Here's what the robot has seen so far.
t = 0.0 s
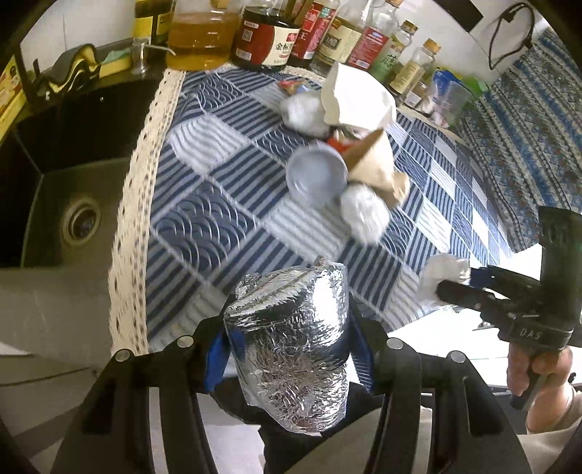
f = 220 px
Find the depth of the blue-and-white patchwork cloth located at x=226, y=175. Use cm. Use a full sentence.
In this image, the depth of the blue-and-white patchwork cloth located at x=226, y=175 is roughly 20.9 cm.
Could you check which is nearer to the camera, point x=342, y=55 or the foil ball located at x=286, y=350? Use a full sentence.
The nearer to the camera, of point x=342, y=55 and the foil ball located at x=286, y=350, is the foil ball located at x=286, y=350.
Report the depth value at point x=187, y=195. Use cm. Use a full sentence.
Measured from the camera, point x=187, y=195 is 18.8 cm away.
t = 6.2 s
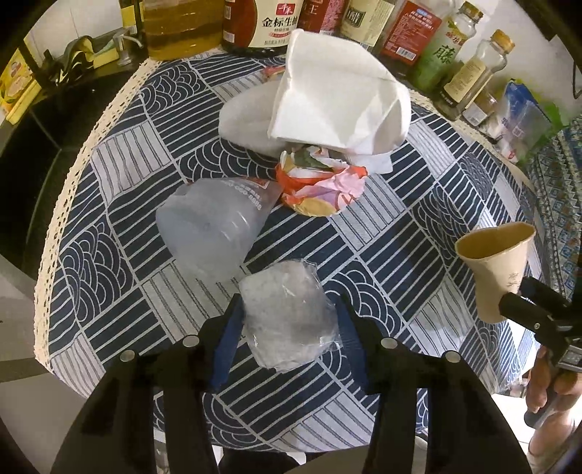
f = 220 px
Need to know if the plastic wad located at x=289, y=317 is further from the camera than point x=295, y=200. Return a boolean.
False
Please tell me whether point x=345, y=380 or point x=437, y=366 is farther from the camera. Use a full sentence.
Between point x=345, y=380 and point x=437, y=366, the more distant from the lens is point x=345, y=380.
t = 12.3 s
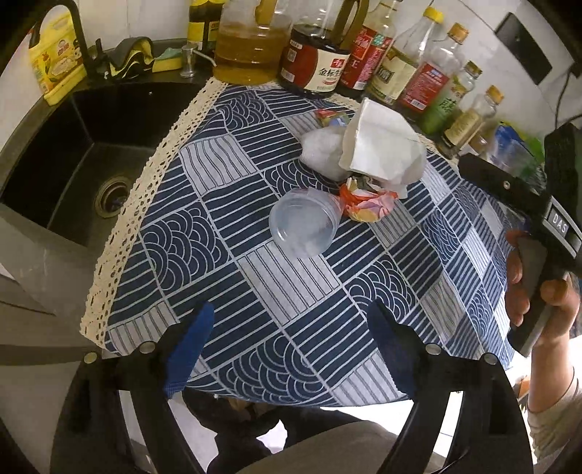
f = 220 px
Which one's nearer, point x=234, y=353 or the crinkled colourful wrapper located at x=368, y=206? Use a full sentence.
Comparing point x=234, y=353 and the crinkled colourful wrapper located at x=368, y=206, the smaller distance from the camera belongs to point x=234, y=353.
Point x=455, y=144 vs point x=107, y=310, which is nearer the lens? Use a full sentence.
Weighing point x=455, y=144 against point x=107, y=310 for camera distance, the nearer is point x=107, y=310.
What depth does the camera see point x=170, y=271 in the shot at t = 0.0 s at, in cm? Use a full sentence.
Looking through the camera, point x=170, y=271 in the shot at t = 0.0 s is about 16.1 cm away.
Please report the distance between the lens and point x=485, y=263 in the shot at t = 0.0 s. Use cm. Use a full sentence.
Looking through the camera, point x=485, y=263 in the shot at t = 0.0 s is about 32.9 cm away.
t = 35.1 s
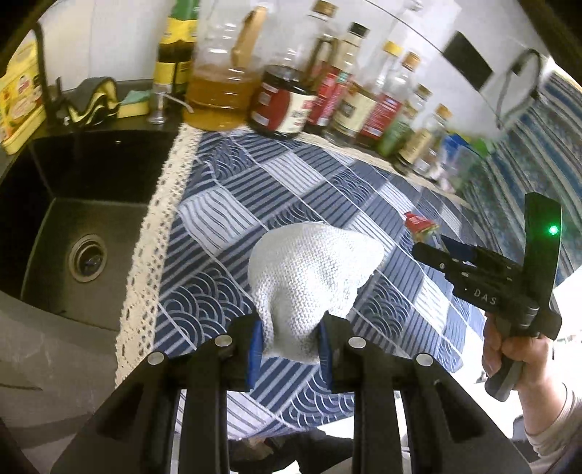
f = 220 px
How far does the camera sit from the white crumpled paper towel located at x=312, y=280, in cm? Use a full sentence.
Seen from the camera, the white crumpled paper towel located at x=312, y=280 lies at a depth of 9.6 cm.
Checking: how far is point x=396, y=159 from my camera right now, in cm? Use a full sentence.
Point x=396, y=159 appears at a camera distance of 45.5 cm.
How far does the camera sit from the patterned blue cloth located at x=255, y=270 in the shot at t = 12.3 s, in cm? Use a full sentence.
The camera is separated from the patterned blue cloth located at x=255, y=270 in the shot at t = 12.3 s by 20.1 cm.
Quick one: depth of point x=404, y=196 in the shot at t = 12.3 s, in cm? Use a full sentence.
Point x=404, y=196 in the shot at t = 12.3 s sits 27.0 cm from the camera.
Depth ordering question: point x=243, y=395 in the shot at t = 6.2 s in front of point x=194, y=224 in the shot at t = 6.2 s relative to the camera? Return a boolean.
False
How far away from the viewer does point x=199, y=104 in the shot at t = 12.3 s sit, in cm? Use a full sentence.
The camera is separated from point x=199, y=104 in the shot at t = 12.3 s by 25.8 cm.
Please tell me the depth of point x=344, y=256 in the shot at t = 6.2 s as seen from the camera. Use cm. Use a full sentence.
Measured from the camera, point x=344, y=256 in the shot at t = 6.2 s is 16.6 cm away.
